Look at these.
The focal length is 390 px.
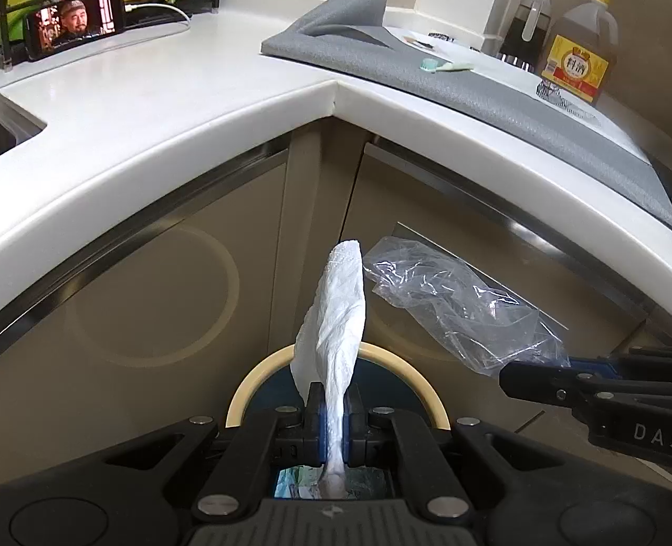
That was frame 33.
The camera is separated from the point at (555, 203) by 29 centimeters.
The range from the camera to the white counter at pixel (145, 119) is 25 centimeters.
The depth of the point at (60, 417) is 25 centimeters.
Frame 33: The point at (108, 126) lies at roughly 23 centimeters from the camera.
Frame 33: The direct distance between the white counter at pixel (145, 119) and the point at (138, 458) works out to 25 centimeters.
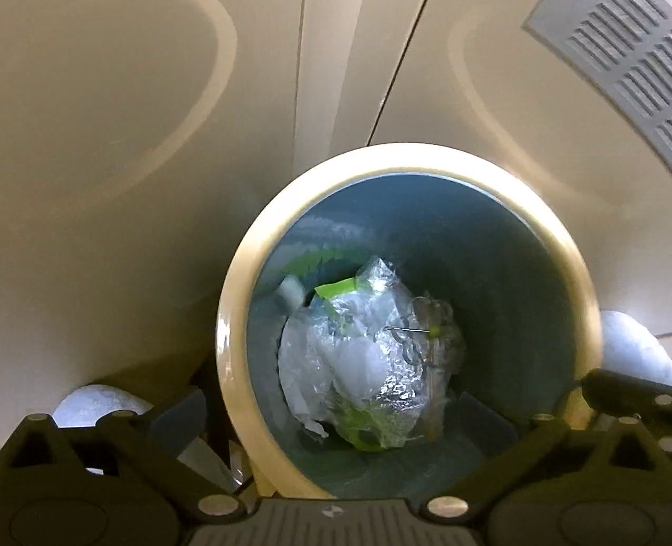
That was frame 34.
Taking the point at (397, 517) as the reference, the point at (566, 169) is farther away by 20 centimeters.
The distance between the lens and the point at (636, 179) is 21 centimeters.
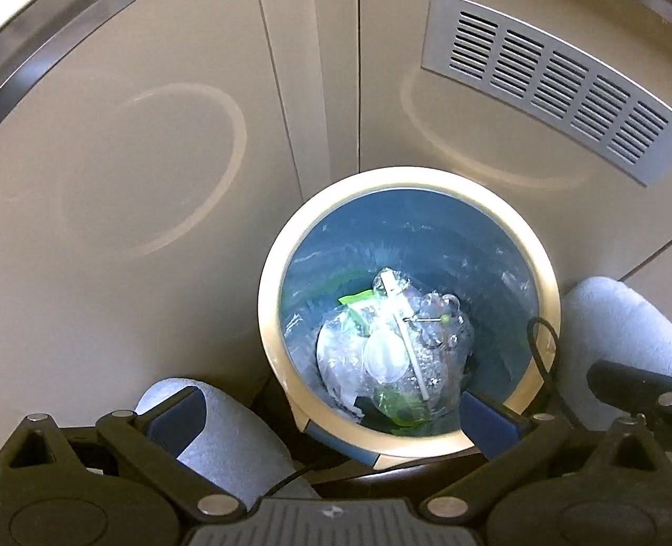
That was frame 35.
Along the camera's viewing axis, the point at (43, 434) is 7 centimeters out.
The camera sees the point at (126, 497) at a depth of 5 centimeters.
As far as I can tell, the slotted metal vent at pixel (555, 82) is 25 centimeters from the camera.
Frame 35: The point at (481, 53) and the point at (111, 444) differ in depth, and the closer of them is the point at (111, 444).
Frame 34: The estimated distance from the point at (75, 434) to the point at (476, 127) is 32 centimeters.
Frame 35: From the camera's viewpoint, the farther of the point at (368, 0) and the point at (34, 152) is the point at (368, 0).
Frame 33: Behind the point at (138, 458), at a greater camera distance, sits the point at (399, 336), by 45 centimeters.
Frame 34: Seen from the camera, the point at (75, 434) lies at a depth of 8 centimeters.
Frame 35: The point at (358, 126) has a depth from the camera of 42 centimeters.
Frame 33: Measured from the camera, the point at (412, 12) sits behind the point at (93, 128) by 40 centimeters.
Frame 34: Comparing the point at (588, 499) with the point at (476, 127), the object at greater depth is the point at (476, 127).
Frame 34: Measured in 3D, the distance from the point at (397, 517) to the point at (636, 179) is 28 centimeters.
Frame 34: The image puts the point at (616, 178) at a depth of 23 centimeters.
